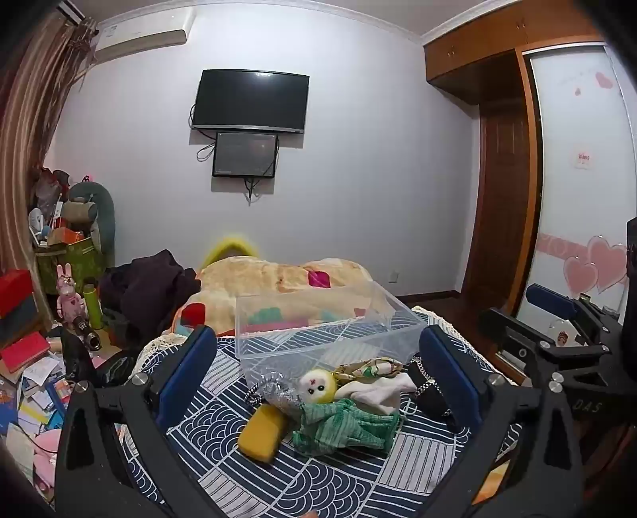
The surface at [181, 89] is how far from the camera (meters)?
1.17
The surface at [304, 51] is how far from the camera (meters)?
1.32
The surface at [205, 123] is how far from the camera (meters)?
1.25
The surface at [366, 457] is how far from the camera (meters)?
0.19
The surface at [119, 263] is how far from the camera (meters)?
1.34
